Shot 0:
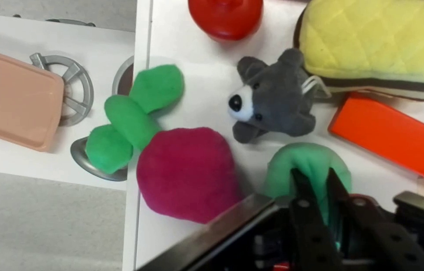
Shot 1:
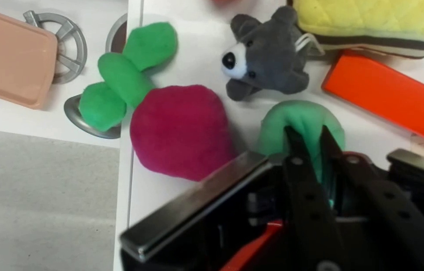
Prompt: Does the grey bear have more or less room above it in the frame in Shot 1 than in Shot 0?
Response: less

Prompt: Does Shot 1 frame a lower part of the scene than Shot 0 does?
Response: yes

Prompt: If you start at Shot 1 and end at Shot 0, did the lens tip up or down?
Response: up

